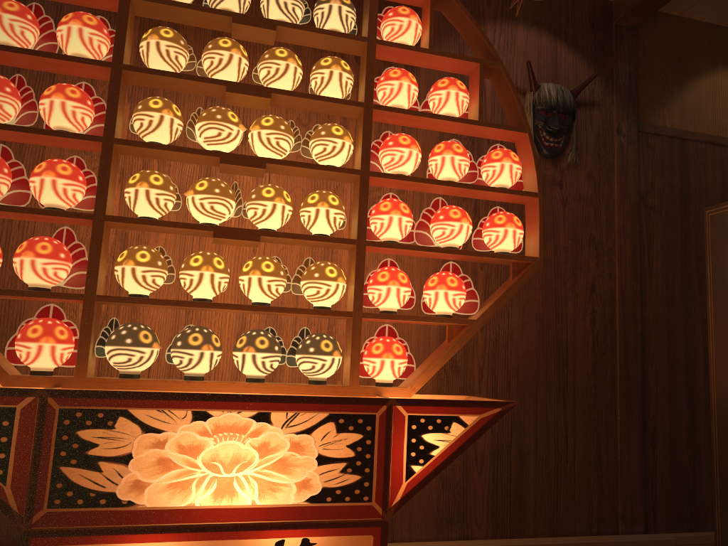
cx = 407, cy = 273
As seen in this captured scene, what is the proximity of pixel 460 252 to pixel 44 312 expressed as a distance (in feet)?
4.00

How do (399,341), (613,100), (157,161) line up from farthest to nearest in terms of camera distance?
(613,100) → (157,161) → (399,341)

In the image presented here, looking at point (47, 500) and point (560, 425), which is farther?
point (560, 425)

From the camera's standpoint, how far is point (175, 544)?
5.06ft

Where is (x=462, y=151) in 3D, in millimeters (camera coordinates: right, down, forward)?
(177, -397, 2046)

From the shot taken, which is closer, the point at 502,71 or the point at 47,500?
the point at 47,500

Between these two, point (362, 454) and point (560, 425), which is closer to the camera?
point (362, 454)

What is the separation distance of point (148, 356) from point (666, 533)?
7.51ft

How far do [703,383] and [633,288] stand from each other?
568 millimetres

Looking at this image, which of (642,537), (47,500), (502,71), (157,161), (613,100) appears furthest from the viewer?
(613,100)

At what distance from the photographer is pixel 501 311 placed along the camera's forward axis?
2697 millimetres

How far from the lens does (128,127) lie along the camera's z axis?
2365 millimetres

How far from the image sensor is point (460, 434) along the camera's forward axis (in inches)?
70.4

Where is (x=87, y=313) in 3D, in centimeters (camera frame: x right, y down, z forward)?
(-85, 11, 167)

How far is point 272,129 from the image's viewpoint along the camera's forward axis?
1.87 metres

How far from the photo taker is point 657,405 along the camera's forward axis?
2.86 m

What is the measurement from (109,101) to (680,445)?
2.67 meters

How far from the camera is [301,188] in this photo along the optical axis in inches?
99.3

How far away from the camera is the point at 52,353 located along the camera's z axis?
164 cm

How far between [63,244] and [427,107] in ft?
4.01

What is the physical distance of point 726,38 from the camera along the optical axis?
3.27 m

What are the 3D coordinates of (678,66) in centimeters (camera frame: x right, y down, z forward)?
(136, -104, 315)

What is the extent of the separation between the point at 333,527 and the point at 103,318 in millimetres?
1188
